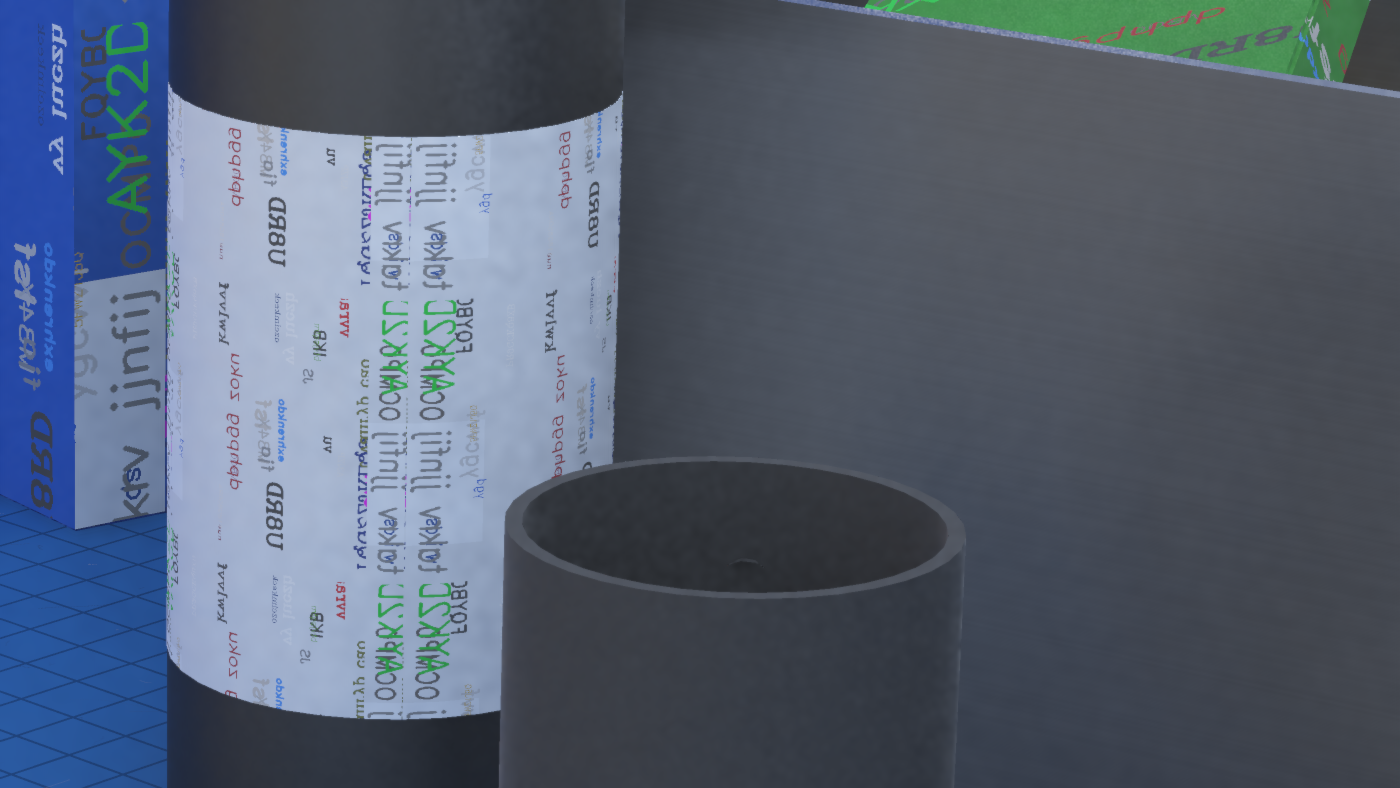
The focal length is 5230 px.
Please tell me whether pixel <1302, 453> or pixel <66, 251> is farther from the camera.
pixel <66, 251>
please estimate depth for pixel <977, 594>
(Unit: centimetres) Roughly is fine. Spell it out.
one hundred three centimetres
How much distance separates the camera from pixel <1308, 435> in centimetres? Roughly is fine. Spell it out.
ninety-nine centimetres
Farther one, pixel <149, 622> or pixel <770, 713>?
pixel <149, 622>
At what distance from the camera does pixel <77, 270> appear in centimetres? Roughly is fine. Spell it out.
one hundred twenty-two centimetres
